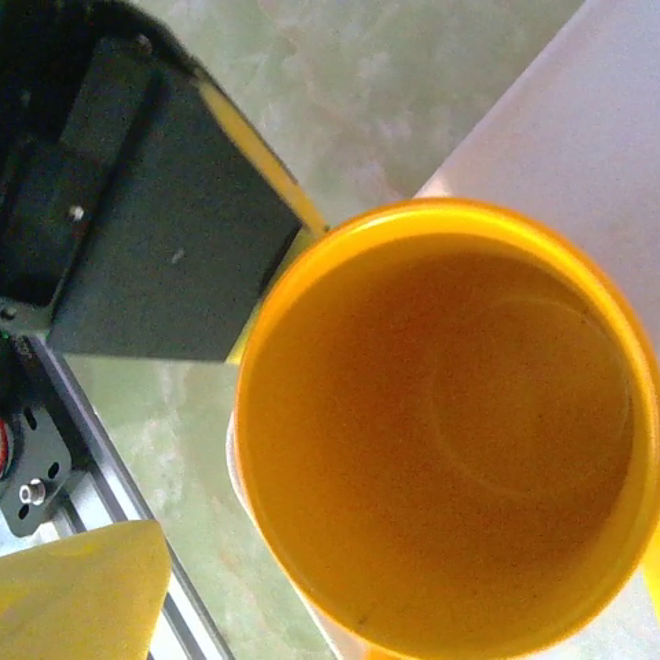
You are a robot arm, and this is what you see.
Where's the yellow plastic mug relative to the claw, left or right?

right

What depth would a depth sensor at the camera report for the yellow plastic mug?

0.176 meters

